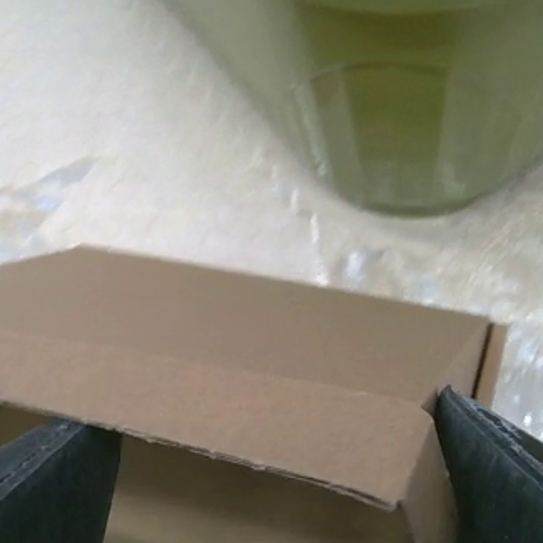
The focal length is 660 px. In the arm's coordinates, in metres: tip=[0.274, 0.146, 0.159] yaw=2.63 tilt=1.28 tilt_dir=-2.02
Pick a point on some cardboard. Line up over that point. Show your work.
Cardboard: pixel (284, 507)
Spot straight below the gripper: (274, 404)
Offset right in the image: about -0.018 m
Offset up in the image: about -0.009 m
Image right, in the arm's axes = (cos(yaw), sin(yaw)) = (cos(2.63), sin(2.63)) = (-0.872, 0.490)
Image up, in the arm's axes = (-sin(yaw), cos(yaw)) = (-0.490, -0.872)
Move = offset right * image right + offset up * image up = -0.018 * (-0.872, 0.490) + (-0.009) * (-0.490, -0.872) = (0.020, -0.001) m
Target = tip + move = (0.274, 0.146) + (0.020, -0.001) = (0.294, 0.145) m
Distance to move = sqrt(0.020^2 + (-0.001)^2) = 0.02002 m
Already lined up (within 0.02 m)? 0.02002 >= 0.02, so no
